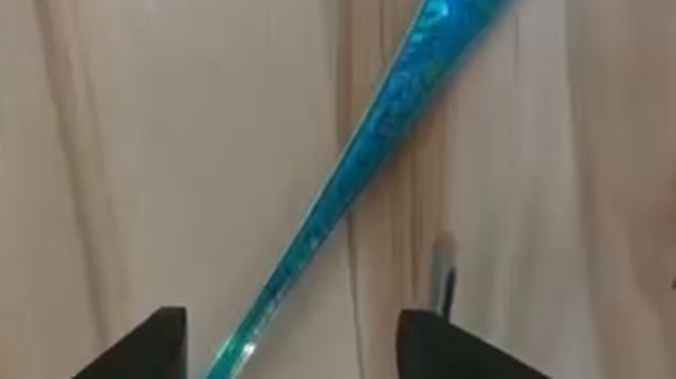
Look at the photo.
Q1. Say the depth of the blue-teal utensil near column 407, row 90. [millimeters] No need to be exact.
A1. Around 145 millimeters.

Q2. Give the depth of point column 578, row 371 relative to the camera. [millimeters] No need to be exact.
A2. Maybe 158 millimeters.

Q3. Quick one: depth of point column 355, row 60 in millimeters? No need to be exact.
A3. Around 146 millimeters.

Q4. Estimate depth: point column 530, row 297. [millimeters] No need to be exact.
A4. It's about 155 millimeters away.

Q5. Range to point column 396, row 151 in millimeters? No need to be exact.
A5. 149 millimeters from the camera.

